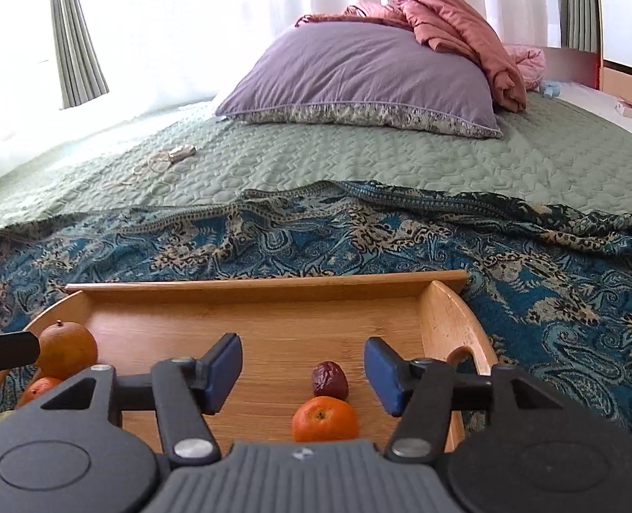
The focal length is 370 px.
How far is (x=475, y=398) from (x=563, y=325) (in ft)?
0.693

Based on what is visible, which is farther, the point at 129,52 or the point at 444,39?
the point at 129,52

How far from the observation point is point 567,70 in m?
1.187

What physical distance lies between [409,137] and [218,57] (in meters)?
1.098

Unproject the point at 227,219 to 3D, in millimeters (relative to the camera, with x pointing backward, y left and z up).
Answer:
(-419, 101, 42)

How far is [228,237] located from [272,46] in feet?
2.364

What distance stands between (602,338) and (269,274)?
29.9 cm

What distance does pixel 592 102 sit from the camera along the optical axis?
0.872 metres

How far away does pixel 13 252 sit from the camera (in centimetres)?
47.2

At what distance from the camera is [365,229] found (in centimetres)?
38.1

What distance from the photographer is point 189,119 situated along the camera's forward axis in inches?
44.20

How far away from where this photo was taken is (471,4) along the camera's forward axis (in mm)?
1158

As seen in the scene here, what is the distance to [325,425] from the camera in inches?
6.99

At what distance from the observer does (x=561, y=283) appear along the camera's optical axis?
0.275 m

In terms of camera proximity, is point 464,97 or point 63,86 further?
point 63,86

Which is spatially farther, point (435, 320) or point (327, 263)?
point (327, 263)

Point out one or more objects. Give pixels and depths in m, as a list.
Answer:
- tray [258, 285]: 0.297 m
- tangerine [325, 419]: 0.180 m
- date [330, 379]: 0.213 m

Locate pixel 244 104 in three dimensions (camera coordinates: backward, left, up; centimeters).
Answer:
(-86.5, 17.7, 38.0)
